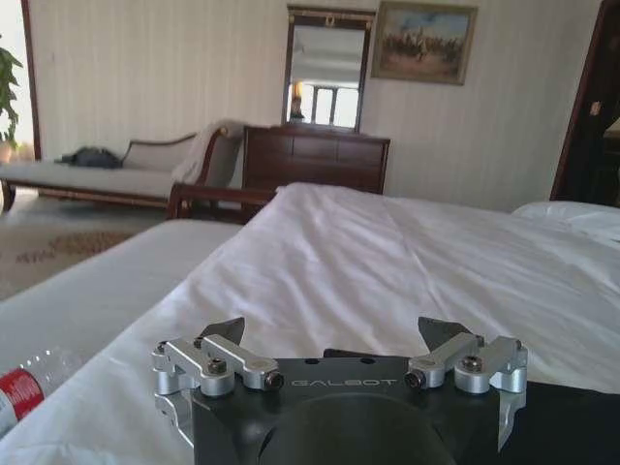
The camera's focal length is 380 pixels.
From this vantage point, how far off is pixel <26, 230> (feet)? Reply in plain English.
Close to 8.9 ft.
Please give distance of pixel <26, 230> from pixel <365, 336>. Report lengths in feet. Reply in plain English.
They're about 10.2 ft apart.
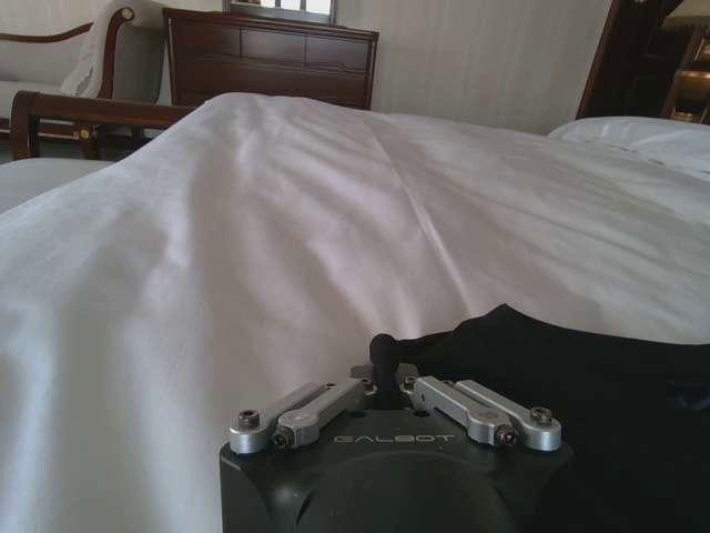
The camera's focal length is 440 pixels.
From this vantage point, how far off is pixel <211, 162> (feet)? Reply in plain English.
Close to 1.8 ft.
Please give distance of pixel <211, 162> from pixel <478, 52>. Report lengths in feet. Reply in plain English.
They're about 9.7 ft apart.
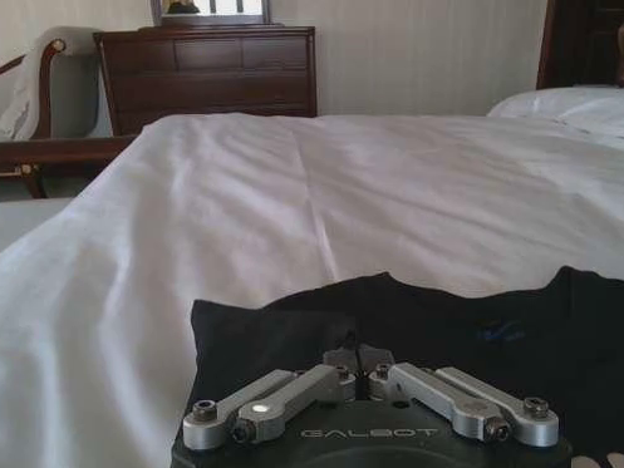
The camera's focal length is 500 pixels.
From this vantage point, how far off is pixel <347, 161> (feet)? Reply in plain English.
Close to 2.9 ft.
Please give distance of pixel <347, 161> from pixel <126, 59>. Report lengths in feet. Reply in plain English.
They're about 7.4 ft apart.
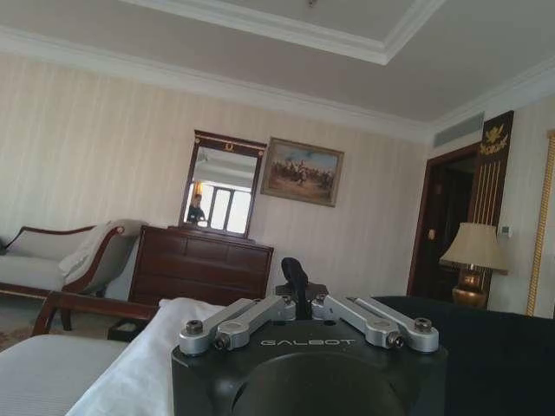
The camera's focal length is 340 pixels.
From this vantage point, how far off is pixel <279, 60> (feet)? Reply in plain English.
Close to 9.8 ft.
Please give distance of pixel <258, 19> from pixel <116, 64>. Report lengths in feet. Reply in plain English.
They're about 5.7 ft apart.
